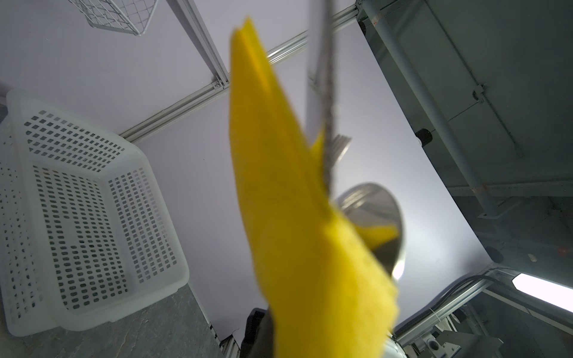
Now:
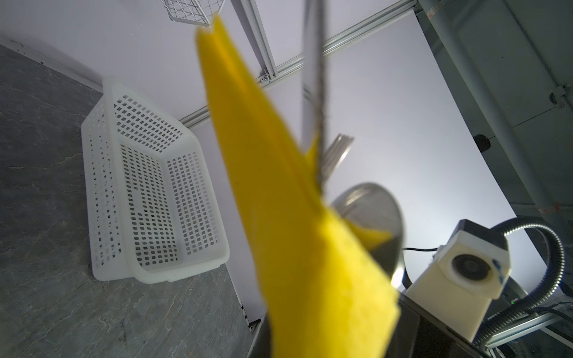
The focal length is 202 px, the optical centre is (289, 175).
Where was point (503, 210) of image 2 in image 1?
[439, 195]
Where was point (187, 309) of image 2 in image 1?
[142, 344]
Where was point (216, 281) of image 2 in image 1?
[177, 305]
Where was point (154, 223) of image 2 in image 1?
[94, 254]
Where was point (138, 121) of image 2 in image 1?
[63, 139]
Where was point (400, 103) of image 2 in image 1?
[351, 105]
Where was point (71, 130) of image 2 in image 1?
out of view
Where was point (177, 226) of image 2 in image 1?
[125, 252]
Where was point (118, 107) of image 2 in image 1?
[34, 125]
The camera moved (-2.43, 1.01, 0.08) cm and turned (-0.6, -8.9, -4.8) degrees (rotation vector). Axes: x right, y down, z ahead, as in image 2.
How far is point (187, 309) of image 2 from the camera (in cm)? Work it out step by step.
Match in image 1: (142, 344)
Lens distortion: small, but non-square pixels can throw off triangulation
Depth by eye ≈ 43.3 cm
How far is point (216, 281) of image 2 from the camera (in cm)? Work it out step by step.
Match in image 1: (177, 305)
Lens distortion: small, but non-square pixels can throw off triangulation
Depth by eye ≈ 56.5 cm
